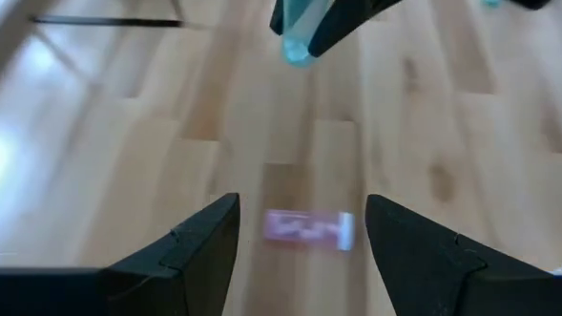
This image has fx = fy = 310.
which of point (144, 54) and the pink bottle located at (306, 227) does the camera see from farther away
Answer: Point (144, 54).
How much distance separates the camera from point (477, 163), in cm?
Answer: Approx. 26.5 cm.
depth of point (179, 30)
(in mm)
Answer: Approx. 360 mm.
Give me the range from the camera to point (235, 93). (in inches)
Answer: Approx. 12.3 in.
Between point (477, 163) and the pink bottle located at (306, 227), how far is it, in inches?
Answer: Approx. 6.3 in.
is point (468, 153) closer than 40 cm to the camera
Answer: Yes.
